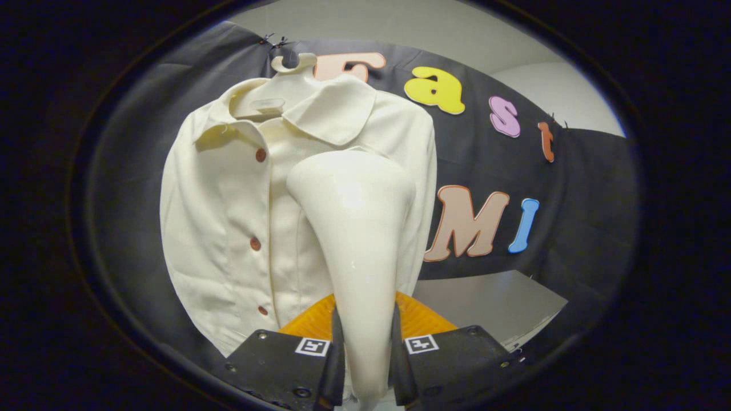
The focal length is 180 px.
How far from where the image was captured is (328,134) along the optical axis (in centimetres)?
15.5

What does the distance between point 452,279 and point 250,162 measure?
57.2 cm

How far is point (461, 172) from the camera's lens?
0.549 metres

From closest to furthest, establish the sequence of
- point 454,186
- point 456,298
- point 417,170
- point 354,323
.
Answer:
point 354,323 < point 417,170 < point 456,298 < point 454,186

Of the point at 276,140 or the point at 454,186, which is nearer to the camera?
the point at 276,140

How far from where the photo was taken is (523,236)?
626 mm

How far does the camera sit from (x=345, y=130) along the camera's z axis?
160 millimetres

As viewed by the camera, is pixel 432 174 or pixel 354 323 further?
pixel 432 174

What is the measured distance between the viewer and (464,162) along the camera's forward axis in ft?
1.792

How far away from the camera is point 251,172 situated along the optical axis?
0.490 feet

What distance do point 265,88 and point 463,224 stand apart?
0.672 m

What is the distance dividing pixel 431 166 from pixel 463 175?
0.421 m

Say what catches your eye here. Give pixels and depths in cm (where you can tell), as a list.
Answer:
- cream jacket (228, 194): 15.0 cm
- cream garment steamer (357, 228)

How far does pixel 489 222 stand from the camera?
0.591m

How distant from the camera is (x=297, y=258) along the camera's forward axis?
0.163 metres

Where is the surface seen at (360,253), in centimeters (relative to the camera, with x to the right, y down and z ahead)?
(-0.6, 2.9, 10.5)

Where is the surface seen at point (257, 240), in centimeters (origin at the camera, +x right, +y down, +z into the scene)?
(-11.0, 3.4, 15.3)

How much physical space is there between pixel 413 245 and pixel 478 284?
429mm
